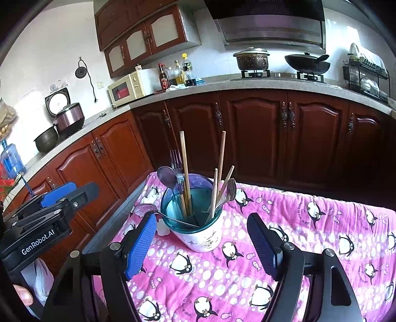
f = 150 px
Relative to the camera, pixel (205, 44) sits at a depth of 1021 mm.
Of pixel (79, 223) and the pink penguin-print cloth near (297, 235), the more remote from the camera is pixel (79, 223).
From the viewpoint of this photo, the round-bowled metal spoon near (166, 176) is 297 mm away.
